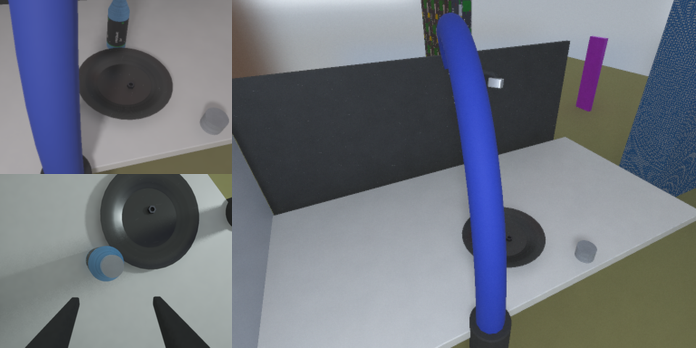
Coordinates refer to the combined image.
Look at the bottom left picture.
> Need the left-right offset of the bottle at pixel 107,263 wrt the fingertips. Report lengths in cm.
left: 1.1 centimetres
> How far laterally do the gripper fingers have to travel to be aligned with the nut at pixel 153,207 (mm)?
right: 87 millimetres
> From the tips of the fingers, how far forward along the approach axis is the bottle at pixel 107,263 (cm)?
7.5 centimetres
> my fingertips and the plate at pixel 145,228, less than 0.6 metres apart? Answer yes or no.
yes
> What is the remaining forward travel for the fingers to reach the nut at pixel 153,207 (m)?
0.283 metres
